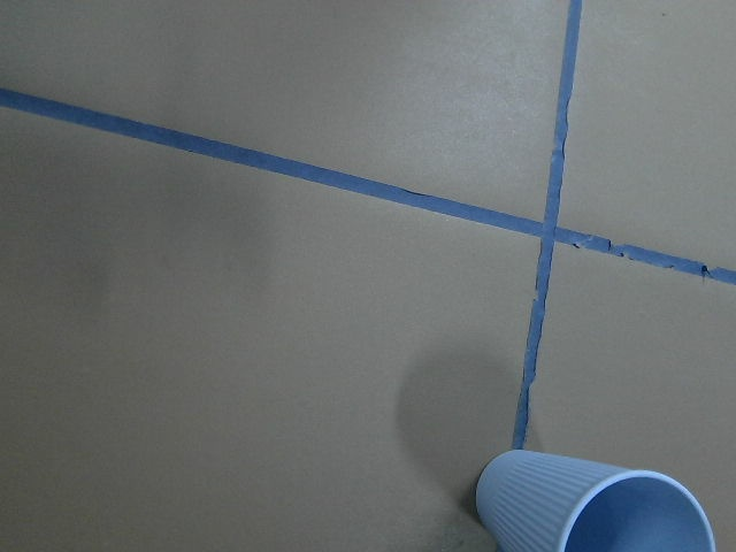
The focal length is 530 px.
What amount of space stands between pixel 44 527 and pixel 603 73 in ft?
1.475

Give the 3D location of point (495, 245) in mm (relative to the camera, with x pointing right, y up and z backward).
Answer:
(83, 22, -352)

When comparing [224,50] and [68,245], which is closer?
[68,245]

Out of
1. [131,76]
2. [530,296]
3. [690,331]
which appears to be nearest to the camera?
[131,76]

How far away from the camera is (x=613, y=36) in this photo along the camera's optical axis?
1.274ft

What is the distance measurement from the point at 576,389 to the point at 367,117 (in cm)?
22.5

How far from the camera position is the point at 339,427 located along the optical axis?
318 millimetres

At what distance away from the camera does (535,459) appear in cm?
30.5

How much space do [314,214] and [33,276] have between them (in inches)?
6.15

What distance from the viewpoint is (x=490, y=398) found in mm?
342

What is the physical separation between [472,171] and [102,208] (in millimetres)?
225

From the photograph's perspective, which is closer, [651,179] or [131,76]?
[131,76]

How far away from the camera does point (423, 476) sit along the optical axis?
12.88 inches

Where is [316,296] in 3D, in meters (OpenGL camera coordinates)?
(-0.031, -0.010, -0.321)

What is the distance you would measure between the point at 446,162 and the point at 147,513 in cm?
27.2

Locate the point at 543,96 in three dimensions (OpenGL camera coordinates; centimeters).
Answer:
(12.1, 12.7, -37.0)

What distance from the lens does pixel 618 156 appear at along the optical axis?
0.380m

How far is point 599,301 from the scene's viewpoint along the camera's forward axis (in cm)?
36.6

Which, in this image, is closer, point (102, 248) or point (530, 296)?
point (102, 248)

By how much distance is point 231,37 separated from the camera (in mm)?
322

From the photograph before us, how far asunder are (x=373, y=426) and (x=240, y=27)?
25.5 centimetres

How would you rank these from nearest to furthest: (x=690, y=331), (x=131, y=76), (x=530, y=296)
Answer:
(x=131, y=76) < (x=530, y=296) < (x=690, y=331)

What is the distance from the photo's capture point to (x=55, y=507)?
279mm
